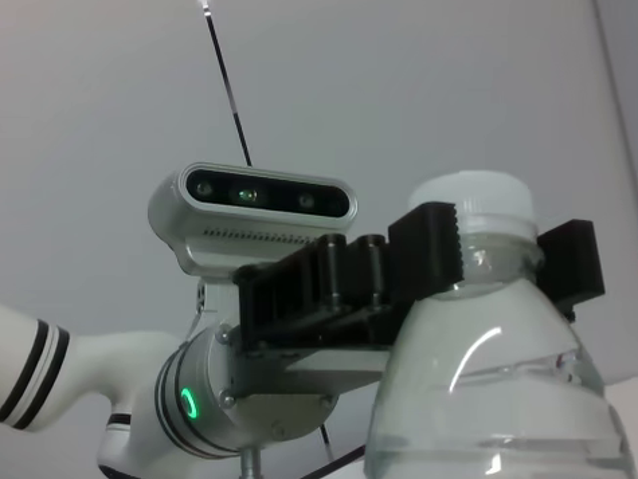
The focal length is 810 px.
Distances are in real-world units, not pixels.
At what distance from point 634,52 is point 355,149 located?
0.256m

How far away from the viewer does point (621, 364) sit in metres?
0.814

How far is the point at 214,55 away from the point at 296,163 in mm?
123

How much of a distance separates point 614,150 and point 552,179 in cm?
6.3

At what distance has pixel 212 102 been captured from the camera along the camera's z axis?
74.9cm

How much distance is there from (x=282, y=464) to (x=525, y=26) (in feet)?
1.573

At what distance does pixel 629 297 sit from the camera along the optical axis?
2.643ft

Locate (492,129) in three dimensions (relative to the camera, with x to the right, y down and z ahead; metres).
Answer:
(0.163, -0.104, 0.777)

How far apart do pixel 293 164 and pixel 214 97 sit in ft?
0.313

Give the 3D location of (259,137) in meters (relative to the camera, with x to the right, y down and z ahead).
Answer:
(-0.055, -0.095, 0.758)

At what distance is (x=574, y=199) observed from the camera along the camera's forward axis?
791mm

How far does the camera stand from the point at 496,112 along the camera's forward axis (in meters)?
0.775

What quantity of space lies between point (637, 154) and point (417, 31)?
23.4 cm

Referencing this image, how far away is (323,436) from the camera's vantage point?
0.810 metres

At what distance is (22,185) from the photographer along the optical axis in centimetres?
73.2

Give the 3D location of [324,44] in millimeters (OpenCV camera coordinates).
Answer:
(5, -179, 754)

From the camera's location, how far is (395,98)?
30.15 inches

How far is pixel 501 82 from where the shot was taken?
772 mm
